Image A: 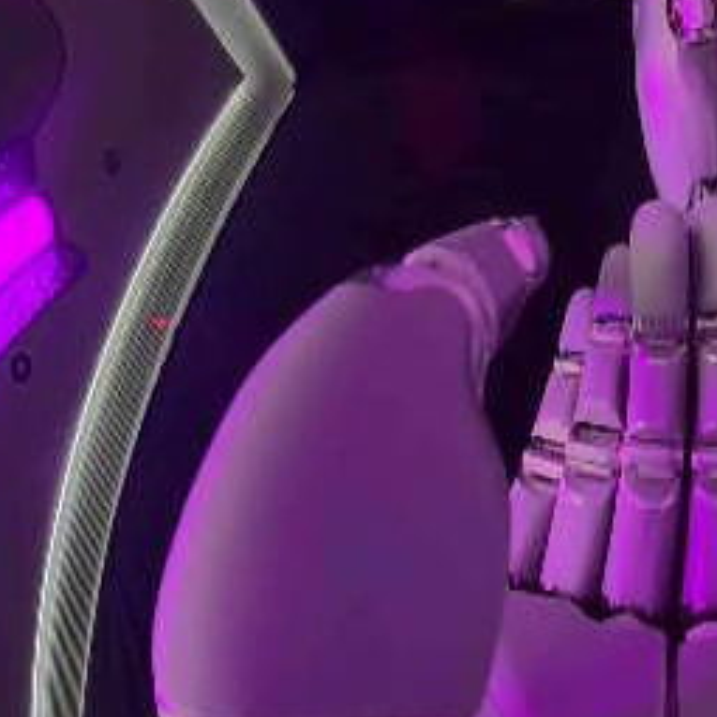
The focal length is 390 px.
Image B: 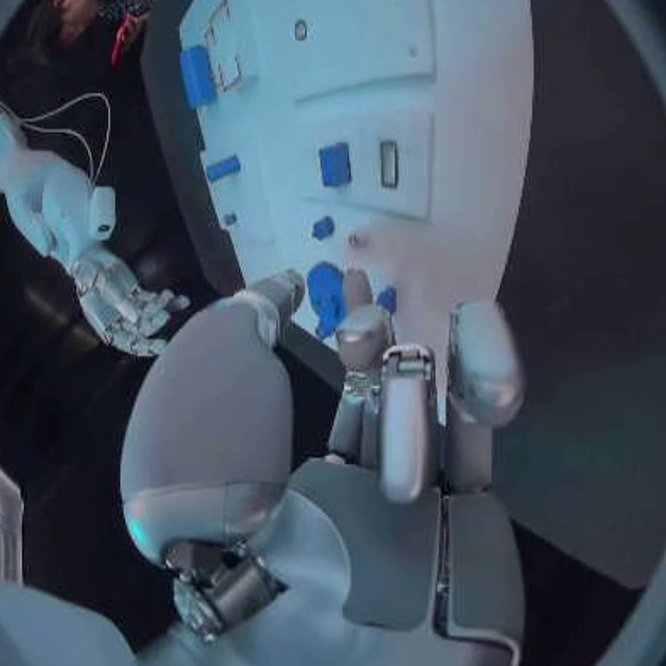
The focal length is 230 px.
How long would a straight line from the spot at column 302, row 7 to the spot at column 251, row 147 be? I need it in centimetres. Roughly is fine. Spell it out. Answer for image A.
sixty-one centimetres
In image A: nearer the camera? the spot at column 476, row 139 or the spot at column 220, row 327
the spot at column 476, row 139
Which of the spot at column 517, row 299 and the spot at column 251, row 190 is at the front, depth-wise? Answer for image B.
the spot at column 517, row 299
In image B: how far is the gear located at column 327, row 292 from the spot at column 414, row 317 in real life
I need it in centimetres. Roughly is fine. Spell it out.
eight centimetres
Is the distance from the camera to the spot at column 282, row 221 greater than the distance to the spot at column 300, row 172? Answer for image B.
yes
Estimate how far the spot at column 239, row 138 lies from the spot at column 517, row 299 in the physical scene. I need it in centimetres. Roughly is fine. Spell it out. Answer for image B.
twenty-eight centimetres
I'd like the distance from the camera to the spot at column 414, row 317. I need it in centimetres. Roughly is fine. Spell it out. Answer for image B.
eighteen centimetres
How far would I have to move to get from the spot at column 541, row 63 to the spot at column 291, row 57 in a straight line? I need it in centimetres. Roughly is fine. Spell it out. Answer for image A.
one hundred forty-two centimetres
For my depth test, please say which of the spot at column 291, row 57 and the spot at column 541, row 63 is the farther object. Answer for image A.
the spot at column 291, row 57
